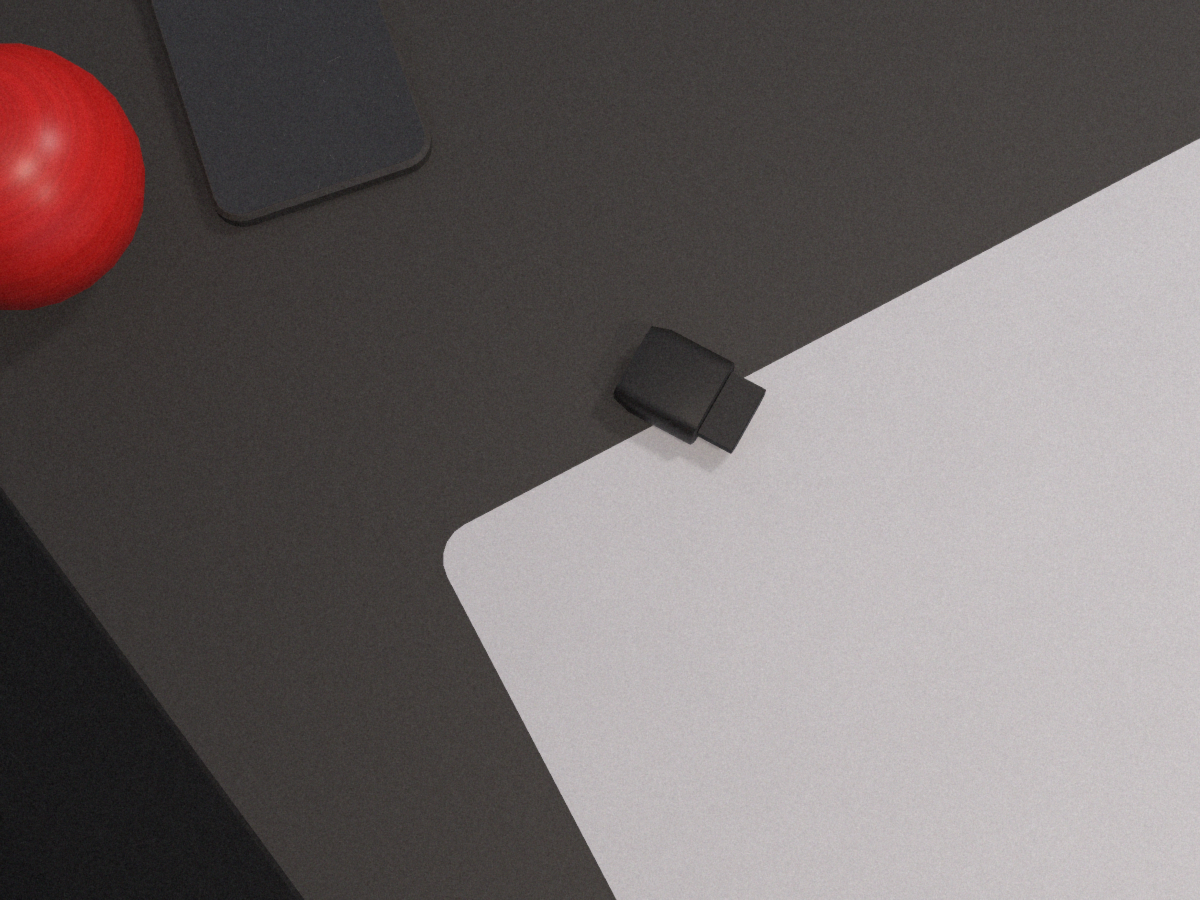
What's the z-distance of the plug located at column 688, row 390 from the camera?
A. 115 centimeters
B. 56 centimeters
B. 56 centimeters
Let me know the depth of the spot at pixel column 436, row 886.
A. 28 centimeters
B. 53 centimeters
B. 53 centimeters
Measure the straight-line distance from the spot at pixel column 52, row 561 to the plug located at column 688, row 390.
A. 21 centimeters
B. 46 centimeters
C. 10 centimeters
A. 21 centimeters
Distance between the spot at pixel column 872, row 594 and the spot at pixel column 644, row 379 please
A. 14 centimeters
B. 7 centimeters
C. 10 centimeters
C. 10 centimeters
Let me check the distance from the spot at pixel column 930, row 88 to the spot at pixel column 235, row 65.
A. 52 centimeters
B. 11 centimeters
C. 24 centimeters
C. 24 centimeters
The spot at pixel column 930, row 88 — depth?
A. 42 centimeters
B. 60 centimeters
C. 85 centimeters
B. 60 centimeters
